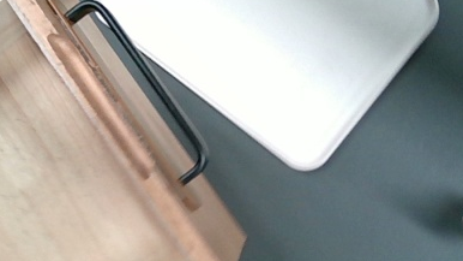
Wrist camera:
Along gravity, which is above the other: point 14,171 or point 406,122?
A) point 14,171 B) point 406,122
A
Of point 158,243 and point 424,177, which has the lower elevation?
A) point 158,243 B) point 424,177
B
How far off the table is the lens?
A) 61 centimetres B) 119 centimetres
A
